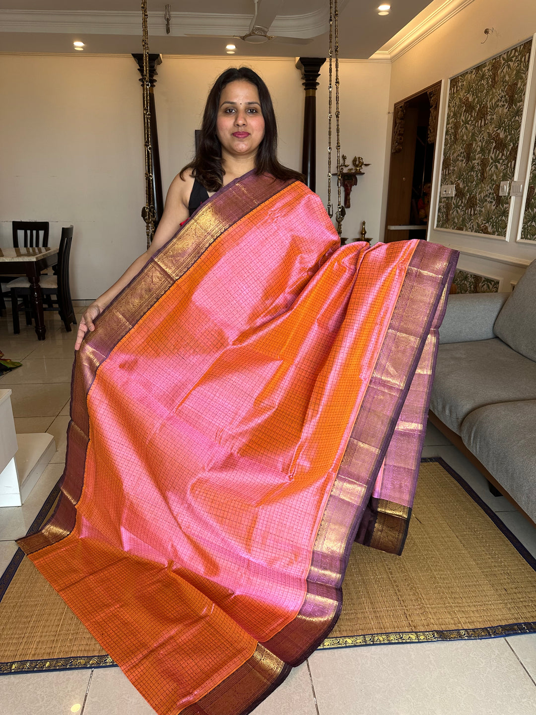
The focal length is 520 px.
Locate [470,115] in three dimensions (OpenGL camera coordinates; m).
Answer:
(1.46, 1.75, -3.74)

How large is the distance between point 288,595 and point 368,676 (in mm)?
259

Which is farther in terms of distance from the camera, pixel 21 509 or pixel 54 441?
pixel 54 441

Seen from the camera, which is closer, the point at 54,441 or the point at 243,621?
the point at 243,621

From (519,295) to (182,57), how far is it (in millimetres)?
4345

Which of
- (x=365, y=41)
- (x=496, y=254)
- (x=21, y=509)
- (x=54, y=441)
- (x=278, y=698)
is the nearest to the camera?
(x=278, y=698)

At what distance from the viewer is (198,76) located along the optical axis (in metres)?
5.25

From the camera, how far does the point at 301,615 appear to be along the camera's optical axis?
1.32 m

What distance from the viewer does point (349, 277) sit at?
152 centimetres

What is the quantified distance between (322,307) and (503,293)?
5.59 feet

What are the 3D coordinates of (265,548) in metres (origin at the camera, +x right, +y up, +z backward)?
(-0.01, -0.50, -1.35)

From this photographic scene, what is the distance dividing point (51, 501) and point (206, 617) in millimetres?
950

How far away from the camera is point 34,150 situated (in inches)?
211

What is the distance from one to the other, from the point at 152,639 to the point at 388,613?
64cm

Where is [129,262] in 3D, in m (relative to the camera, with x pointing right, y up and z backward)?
(-1.54, 1.06, -5.75)

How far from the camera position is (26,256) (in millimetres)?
4262

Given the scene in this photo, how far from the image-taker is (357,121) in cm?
556

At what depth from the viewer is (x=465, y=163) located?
3.83 m

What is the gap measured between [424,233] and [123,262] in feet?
11.1

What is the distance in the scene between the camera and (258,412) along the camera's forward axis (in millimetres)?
1426

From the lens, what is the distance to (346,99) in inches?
217

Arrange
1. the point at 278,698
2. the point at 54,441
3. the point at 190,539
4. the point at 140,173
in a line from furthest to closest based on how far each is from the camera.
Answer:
the point at 140,173, the point at 54,441, the point at 190,539, the point at 278,698

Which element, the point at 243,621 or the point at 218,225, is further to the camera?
the point at 218,225
